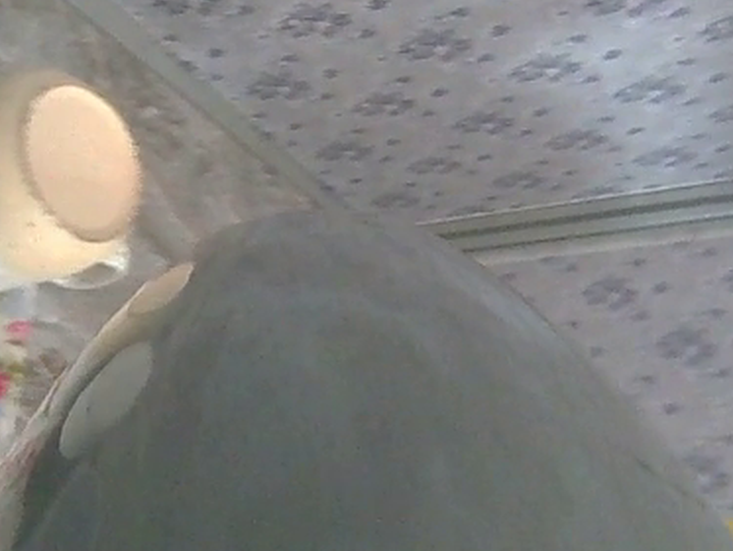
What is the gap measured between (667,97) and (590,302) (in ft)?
0.802

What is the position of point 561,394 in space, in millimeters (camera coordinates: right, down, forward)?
(18, 11, 74)

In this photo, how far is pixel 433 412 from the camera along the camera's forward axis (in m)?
0.067

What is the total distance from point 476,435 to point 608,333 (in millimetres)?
739

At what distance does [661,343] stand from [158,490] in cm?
74.5

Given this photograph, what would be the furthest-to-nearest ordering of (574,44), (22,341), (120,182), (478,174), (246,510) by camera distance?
1. (478,174)
2. (574,44)
3. (22,341)
4. (120,182)
5. (246,510)

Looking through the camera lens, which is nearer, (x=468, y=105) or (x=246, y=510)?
(x=246, y=510)

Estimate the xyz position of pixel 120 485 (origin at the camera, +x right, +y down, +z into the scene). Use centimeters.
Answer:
(-2.0, 1.7, 6.3)

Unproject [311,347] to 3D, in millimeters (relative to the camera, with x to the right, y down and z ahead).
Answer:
(-5, 7, 71)

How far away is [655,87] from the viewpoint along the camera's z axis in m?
0.591

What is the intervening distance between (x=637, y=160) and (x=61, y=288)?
51.0cm

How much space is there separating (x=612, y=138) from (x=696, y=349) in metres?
0.219

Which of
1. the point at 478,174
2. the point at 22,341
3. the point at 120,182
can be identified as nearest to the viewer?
the point at 120,182

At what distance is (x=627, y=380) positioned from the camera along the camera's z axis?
74.6cm

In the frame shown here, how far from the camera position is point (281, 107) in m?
0.628

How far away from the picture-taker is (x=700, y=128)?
0.646m

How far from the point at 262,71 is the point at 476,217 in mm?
325

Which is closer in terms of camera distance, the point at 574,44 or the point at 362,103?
the point at 574,44

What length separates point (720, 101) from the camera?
607mm

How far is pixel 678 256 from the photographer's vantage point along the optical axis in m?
0.760

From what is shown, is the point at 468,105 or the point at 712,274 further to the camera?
the point at 712,274

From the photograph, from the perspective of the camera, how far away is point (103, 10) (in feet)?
1.627

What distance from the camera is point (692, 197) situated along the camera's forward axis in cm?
74.3
